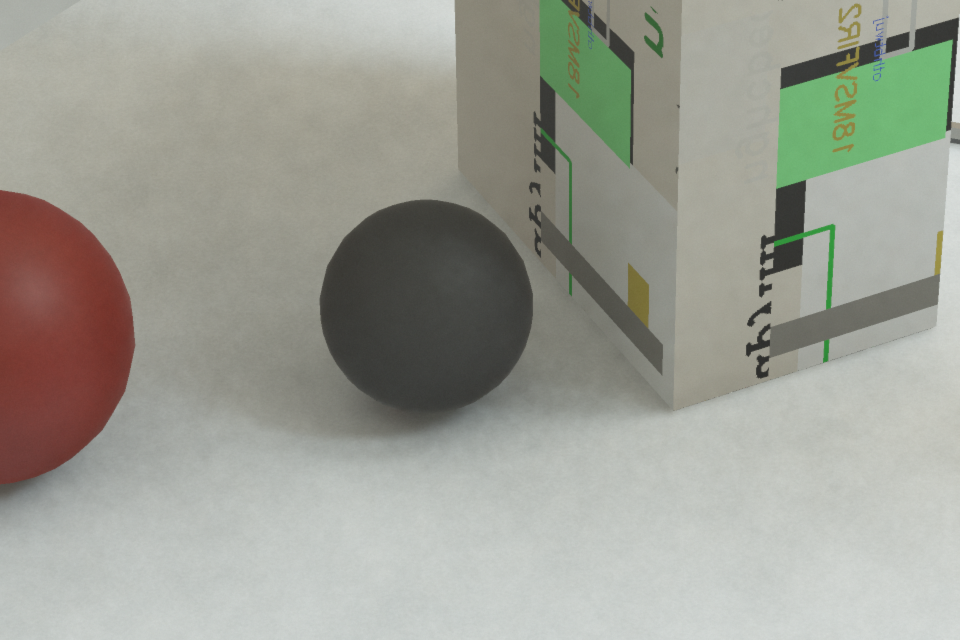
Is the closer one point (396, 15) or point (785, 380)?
point (785, 380)

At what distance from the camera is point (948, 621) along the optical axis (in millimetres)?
671

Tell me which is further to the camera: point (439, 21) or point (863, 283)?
point (439, 21)

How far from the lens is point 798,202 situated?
70.8 cm

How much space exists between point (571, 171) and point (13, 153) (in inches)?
5.55

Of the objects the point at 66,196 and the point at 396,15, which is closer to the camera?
the point at 66,196

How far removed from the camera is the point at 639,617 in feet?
2.210

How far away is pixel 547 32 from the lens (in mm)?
728

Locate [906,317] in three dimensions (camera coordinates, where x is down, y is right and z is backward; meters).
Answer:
(-0.001, 0.088, -0.740)

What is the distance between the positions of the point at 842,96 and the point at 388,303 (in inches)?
3.83

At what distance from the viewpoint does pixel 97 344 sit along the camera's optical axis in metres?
0.683

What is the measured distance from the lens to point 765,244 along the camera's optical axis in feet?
2.329

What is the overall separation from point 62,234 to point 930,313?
183 millimetres

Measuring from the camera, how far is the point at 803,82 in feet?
2.268

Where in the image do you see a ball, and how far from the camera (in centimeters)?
[426,306], 69.7 centimeters

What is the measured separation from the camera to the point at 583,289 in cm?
74.8

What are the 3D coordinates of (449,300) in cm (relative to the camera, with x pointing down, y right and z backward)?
(-0.4, -0.6, -69.7)

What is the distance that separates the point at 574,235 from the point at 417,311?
0.060 metres
